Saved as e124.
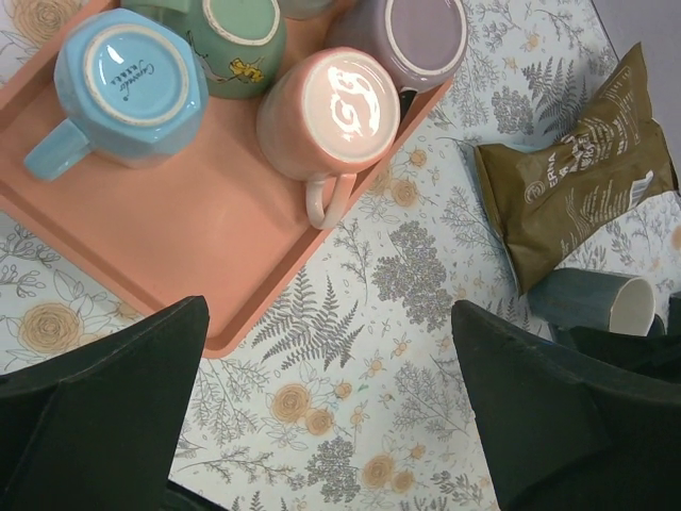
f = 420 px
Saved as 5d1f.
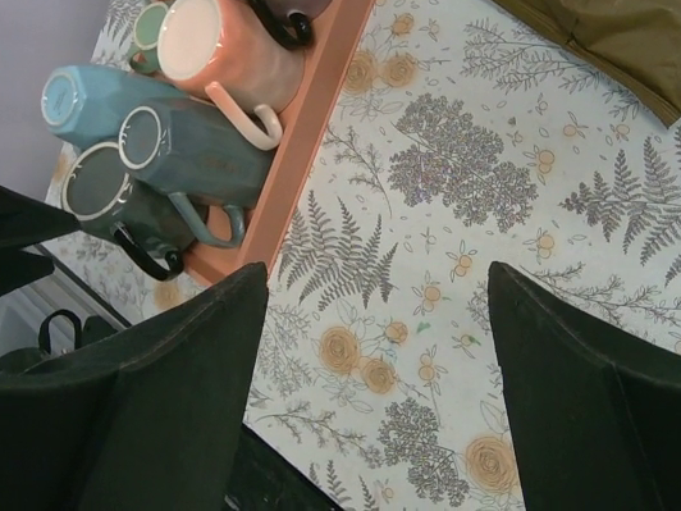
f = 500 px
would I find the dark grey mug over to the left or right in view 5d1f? left
